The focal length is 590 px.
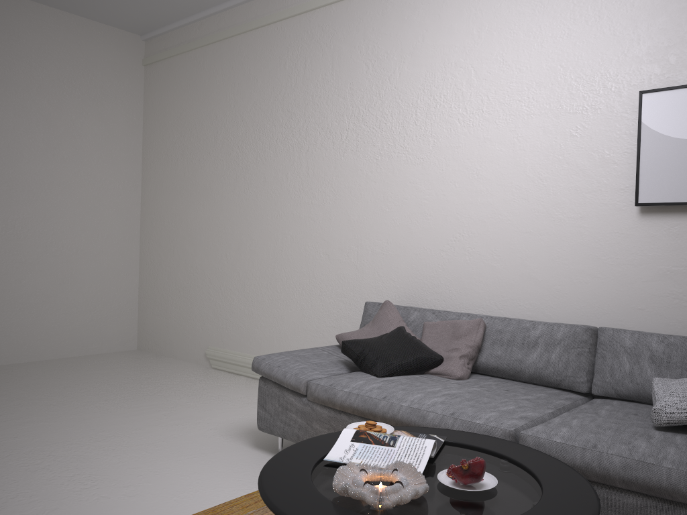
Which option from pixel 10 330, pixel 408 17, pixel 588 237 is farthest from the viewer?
pixel 10 330

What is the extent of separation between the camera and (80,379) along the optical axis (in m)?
4.70

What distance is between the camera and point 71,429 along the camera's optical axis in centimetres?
345

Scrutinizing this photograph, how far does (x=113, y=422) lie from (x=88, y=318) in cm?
246

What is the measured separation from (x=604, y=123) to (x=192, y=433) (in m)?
2.87

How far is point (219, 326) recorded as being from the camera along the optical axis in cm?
525

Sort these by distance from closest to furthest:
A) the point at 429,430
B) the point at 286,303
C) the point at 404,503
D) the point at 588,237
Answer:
the point at 404,503, the point at 429,430, the point at 588,237, the point at 286,303

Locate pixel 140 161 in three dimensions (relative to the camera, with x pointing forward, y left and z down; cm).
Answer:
(610, 233, -99)

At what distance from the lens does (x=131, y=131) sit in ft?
19.7

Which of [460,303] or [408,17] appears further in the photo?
[408,17]

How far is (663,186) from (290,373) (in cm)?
206

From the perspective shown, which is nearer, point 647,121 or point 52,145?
point 647,121

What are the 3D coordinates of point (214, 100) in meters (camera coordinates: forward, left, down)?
(5.33, 1.37, -1.42)

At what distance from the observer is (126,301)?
6.03m

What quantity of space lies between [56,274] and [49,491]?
11.1ft

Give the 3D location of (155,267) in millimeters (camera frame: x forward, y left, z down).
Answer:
(5927, 2113, 97)

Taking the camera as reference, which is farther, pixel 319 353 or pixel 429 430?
pixel 319 353

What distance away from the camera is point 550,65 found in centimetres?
334

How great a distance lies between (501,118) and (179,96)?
3452mm

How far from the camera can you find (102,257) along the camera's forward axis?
5.83 metres

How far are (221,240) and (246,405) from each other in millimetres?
1709

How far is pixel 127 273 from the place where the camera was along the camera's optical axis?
19.8ft

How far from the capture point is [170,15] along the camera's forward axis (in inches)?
216
